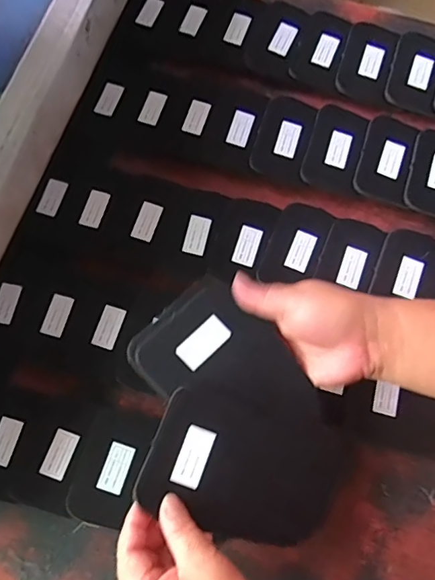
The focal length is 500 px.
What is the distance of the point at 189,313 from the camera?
0.39 meters

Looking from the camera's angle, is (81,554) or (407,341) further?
(81,554)

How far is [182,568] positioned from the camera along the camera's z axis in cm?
30.1

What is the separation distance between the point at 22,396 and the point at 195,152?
0.997 feet

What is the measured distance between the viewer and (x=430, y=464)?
42.8 cm

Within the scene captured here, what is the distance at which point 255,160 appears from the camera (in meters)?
0.53

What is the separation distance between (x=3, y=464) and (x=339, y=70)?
527 mm

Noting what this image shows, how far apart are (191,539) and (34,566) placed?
171 millimetres

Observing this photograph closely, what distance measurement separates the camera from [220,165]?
1.768 feet

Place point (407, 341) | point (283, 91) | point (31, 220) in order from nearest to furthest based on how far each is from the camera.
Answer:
point (407, 341) < point (31, 220) < point (283, 91)

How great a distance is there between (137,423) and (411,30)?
515 millimetres

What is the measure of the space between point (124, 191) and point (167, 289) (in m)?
0.12

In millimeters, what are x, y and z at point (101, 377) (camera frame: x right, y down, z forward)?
(-106, 81, 443)

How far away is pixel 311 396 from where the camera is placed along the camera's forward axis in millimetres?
389

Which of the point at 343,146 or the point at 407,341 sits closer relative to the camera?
the point at 407,341

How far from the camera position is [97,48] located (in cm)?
48.1

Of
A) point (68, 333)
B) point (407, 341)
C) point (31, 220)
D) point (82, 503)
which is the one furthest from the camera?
point (31, 220)

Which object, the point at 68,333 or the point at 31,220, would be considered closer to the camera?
the point at 68,333

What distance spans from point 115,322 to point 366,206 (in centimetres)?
27.6

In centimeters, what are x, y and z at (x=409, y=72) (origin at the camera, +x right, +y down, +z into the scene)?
(20.5, -22.9, 57.9)

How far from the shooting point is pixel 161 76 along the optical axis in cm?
58.0

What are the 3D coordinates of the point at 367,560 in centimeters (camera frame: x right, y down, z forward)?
(12.5, 22.7, 39.9)

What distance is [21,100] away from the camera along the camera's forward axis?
409 mm
